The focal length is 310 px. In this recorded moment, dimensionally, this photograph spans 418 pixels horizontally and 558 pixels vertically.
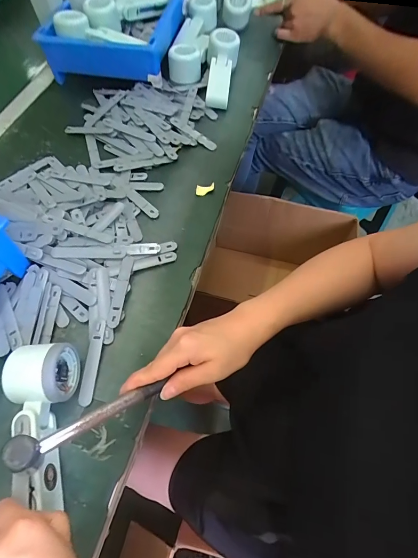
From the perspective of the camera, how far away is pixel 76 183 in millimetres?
467

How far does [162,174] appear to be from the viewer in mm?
487

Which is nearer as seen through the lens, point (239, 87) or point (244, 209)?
point (239, 87)

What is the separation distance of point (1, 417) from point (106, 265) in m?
0.201

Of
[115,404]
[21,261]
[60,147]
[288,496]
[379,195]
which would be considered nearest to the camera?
[115,404]

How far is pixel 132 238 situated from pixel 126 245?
0.049ft

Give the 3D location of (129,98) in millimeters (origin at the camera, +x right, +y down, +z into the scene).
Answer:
(-137, -312, 543)

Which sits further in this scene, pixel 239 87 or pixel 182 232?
pixel 239 87

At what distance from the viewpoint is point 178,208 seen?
1.502 feet

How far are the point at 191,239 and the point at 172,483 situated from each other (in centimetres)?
37.3

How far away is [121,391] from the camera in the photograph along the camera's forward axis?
0.305m

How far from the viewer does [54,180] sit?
0.469m

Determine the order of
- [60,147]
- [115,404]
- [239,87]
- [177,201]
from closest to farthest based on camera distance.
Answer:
[115,404]
[177,201]
[60,147]
[239,87]

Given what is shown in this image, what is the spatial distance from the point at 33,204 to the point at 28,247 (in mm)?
78

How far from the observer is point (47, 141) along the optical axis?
529mm

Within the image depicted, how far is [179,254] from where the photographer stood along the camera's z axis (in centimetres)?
42.3

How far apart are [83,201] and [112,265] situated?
0.105 metres

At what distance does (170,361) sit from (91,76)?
548 mm

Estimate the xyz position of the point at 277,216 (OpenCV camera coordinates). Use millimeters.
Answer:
(166, -150, 759)

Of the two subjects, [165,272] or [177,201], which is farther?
[177,201]

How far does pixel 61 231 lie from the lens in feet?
1.339

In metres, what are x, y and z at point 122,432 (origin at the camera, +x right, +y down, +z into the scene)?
(-0.091, 0.161, 0.328)

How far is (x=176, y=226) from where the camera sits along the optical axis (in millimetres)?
442
